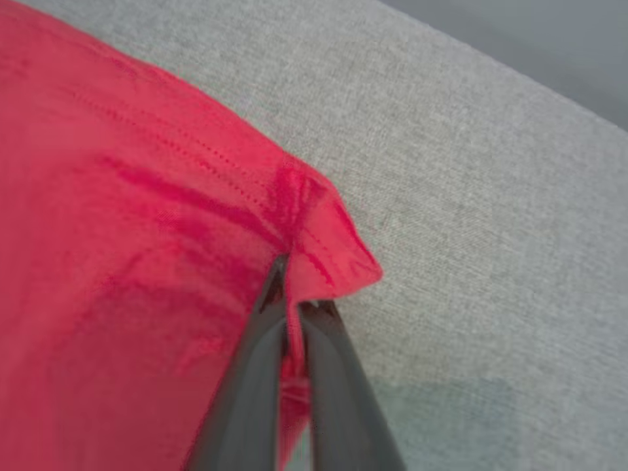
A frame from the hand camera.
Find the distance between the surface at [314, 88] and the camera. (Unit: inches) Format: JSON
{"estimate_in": 4.4}

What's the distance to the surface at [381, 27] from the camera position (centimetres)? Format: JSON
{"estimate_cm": 12.6}

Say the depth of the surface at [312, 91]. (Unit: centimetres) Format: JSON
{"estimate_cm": 11.1}

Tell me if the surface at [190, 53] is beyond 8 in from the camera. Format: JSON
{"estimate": false}

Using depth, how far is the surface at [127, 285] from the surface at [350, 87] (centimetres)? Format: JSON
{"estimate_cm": 10.0}

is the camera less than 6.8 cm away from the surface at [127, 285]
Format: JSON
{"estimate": false}

